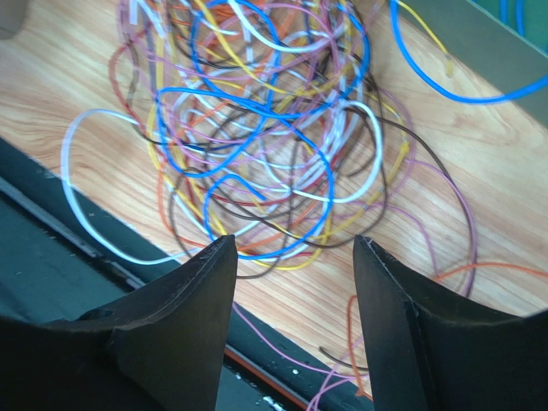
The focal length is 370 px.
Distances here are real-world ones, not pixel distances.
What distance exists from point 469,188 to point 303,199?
92 mm

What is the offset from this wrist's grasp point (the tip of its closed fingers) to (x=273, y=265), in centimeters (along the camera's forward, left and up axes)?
(7.5, 0.8, -2.0)

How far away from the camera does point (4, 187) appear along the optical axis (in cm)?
28.3

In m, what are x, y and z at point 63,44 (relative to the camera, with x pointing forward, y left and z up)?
(0.252, 0.140, 0.107)

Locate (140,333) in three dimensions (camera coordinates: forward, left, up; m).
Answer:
(0.063, 0.022, -0.021)

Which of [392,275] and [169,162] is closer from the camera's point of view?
[392,275]

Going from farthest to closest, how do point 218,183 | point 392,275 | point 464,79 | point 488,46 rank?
1. point 218,183
2. point 464,79
3. point 488,46
4. point 392,275

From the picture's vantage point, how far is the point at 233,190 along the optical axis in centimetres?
22.7

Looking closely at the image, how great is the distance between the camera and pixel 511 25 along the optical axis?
0.594 ft

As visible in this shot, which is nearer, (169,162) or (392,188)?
(392,188)

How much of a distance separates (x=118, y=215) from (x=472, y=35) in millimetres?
228

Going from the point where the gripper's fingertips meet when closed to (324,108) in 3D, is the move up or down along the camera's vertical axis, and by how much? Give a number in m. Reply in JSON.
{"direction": "up", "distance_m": 0.069}

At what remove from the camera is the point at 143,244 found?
25.3 centimetres

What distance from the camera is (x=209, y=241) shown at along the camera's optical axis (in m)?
0.23

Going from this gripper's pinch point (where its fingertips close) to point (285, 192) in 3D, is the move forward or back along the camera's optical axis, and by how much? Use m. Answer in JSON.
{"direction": "forward", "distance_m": 0.069}

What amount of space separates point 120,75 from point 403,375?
240 mm

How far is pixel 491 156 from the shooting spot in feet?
0.62

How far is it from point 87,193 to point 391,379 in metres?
0.23

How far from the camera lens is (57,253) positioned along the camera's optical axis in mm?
266

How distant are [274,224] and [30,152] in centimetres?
18.3

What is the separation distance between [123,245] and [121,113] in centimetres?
8.9

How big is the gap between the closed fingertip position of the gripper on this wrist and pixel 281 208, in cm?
7.3

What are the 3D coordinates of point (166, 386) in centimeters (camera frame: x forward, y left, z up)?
(7.4, 2.1, -3.6)

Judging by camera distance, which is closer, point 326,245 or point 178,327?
point 178,327

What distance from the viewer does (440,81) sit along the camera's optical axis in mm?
192

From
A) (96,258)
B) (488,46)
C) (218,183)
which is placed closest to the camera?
(488,46)

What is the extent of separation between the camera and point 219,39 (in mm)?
205
